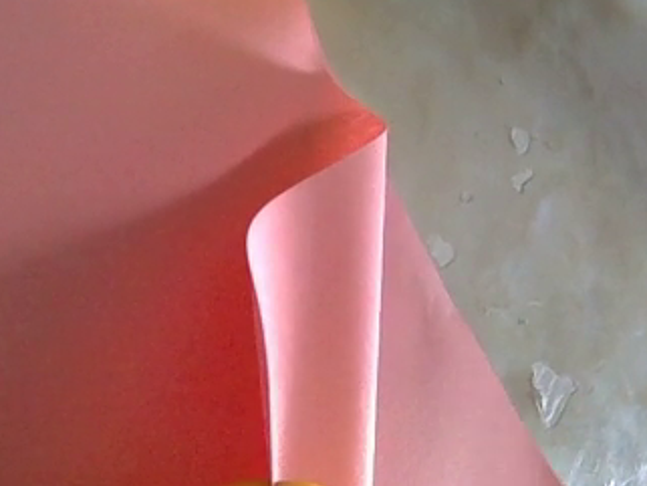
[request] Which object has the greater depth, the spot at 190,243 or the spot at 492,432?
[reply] spot at 492,432
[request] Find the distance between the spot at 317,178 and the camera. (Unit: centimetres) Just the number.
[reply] 13.1
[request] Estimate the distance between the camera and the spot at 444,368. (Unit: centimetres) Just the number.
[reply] 14.6
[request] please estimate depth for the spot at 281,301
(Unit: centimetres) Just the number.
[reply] 11.9
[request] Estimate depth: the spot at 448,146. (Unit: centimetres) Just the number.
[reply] 16.5
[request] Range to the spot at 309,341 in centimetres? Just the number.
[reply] 12.1
